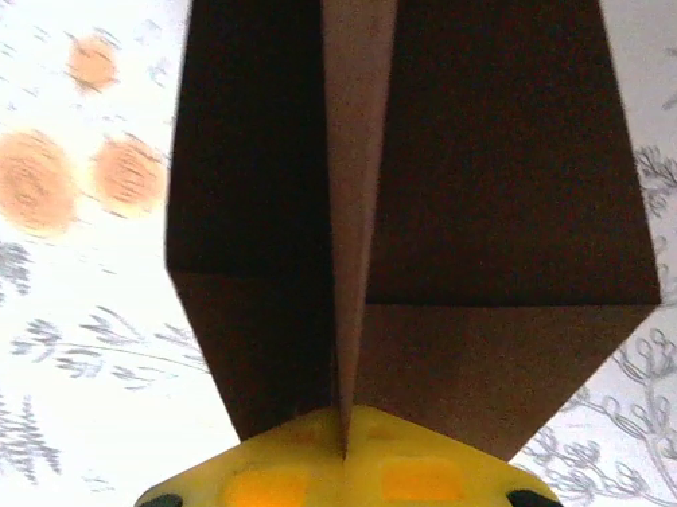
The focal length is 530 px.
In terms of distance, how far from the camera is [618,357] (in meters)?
0.15

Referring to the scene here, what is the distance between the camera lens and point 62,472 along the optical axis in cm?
23.6

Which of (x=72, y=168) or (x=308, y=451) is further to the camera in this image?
(x=72, y=168)

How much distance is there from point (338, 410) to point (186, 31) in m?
0.12

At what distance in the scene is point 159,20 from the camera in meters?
0.16

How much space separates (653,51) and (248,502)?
0.437 ft

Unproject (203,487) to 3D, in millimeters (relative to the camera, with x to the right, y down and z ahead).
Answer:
(-17, 29, 66)

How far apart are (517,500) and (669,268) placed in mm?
108

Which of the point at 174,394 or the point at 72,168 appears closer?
the point at 72,168

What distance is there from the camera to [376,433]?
81 millimetres

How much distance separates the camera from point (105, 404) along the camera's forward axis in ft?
0.71

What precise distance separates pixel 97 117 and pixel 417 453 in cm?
15.4

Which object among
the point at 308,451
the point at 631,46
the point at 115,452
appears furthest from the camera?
the point at 115,452

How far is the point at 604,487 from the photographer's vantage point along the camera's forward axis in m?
0.17

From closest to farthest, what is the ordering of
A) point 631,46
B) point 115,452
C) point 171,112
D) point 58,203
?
1. point 631,46
2. point 171,112
3. point 58,203
4. point 115,452

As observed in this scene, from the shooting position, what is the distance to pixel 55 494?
24.3cm

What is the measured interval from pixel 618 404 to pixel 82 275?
187 mm

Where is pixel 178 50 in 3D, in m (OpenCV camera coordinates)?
(-0.049, -0.062, 0.157)

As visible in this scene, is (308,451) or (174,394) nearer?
(308,451)

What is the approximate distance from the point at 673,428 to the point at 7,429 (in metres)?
0.26

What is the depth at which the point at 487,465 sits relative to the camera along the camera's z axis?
0.229ft

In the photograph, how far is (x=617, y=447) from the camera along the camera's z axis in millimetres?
162

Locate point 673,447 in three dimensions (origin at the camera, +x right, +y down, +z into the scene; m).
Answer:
(0.100, 0.058, 0.157)
